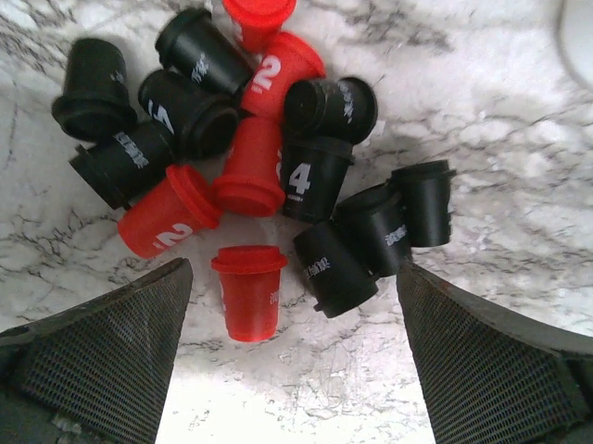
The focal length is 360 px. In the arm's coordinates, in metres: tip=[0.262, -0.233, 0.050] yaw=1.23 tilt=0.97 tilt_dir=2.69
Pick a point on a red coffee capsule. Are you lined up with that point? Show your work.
Red coffee capsule: at (178, 208)
Going straight down, the gripper lands at: (276, 265)
Offset right in the picture ≈ -0.044 m
Offset up in the picture ≈ 0.026 m
Picture right, in the arm's axes = (cos(yaw), sin(yaw)) = (cos(1.23), sin(1.23)) = (0.334, 0.942)
Picture up, in the arm's axes = (-sin(yaw), cos(yaw)) = (-0.942, 0.334)
Move = offset right * picture right + offset up * picture up = -0.044 * (0.334, 0.942) + 0.026 * (-0.942, 0.334) = (-0.039, -0.033) m
Target = tip + move = (0.262, -0.233) + (-0.039, -0.033) = (0.223, -0.266) m
Length of the move = sqrt((-0.039)^2 + (-0.033)^2) = 0.051 m
Lined up (within 0.02 m)? 0.051 >= 0.02, so no
